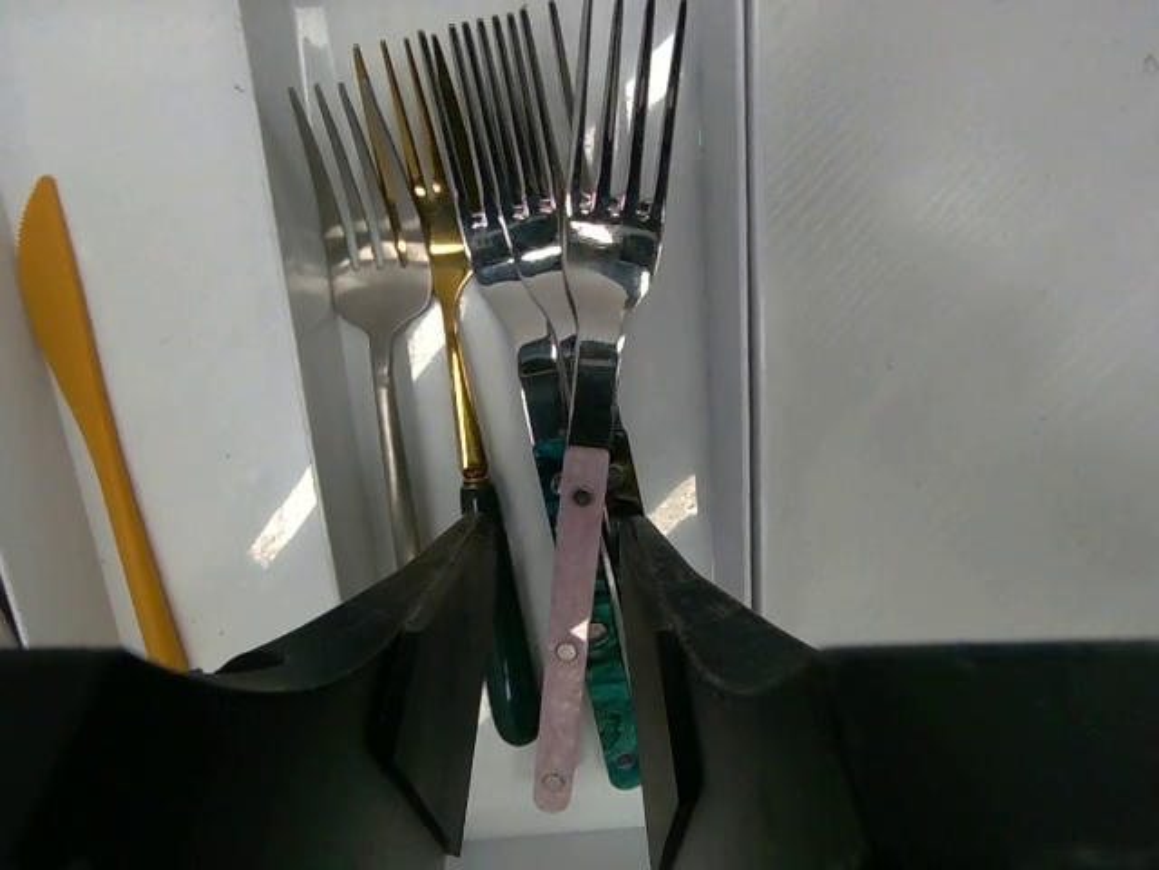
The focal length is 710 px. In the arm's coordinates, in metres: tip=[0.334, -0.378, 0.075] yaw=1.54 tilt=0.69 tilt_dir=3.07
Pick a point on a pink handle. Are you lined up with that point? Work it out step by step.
Pink handle: pixel (585, 463)
Going straight down, the gripper lands at: (557, 484)
Gap right in the picture ≈ 0.008 m
Gap up in the picture ≈ 0.005 m
Picture right, in the arm's axes = (cos(yaw), sin(yaw)) = (cos(1.54), sin(1.54)) = (0.031, 1.000)
Picture up, in the arm's axes = (-sin(yaw), cos(yaw)) = (-1.000, 0.031)
Move = gap right × picture right + gap up × picture up = 0.008 × (0.031, 1.000) + 0.005 × (-1.000, 0.031) = (-0.005, 0.008) m
Target = tip + move = (0.334, -0.378) + (-0.005, 0.008) = (0.329, -0.370) m
Distance to move = √((-0.005)² + 0.008²) = 0.009 m
Lined up (within 0.02 m)? 0.009 < 0.02, so yes
